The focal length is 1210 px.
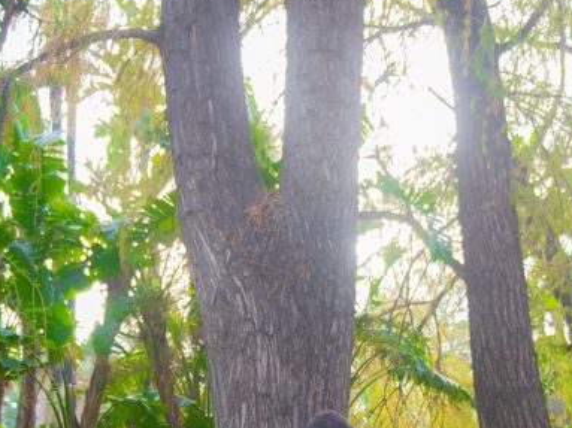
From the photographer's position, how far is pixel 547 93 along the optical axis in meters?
7.59

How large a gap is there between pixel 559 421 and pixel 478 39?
25.9 feet

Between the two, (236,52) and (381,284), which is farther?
(381,284)

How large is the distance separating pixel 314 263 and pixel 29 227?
440cm

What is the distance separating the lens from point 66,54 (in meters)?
5.60

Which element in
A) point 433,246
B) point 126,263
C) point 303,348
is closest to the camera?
point 303,348

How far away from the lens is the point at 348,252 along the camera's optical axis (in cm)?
532

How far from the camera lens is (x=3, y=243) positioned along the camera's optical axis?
28.7 ft

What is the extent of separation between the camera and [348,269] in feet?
17.4

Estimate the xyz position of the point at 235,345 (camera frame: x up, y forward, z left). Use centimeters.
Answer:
(-55, 515, 21)

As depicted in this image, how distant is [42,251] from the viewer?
29.4ft

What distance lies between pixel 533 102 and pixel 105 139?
4.82 metres

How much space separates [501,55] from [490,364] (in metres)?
1.97

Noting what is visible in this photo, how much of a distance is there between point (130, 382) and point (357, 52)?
5569 millimetres

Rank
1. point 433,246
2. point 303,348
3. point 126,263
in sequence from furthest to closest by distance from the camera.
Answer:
1. point 126,263
2. point 433,246
3. point 303,348

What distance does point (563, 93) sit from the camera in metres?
7.57

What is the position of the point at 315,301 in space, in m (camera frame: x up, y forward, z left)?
(-0.37, 5.15, -0.13)

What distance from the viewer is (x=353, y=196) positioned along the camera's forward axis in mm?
5422

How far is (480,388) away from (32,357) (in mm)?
3540

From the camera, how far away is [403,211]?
26.3ft

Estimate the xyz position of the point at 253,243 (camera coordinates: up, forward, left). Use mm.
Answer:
(-128, 5215, 140)

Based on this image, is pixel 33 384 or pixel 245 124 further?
pixel 33 384

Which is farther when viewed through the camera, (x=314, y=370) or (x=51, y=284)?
(x=51, y=284)
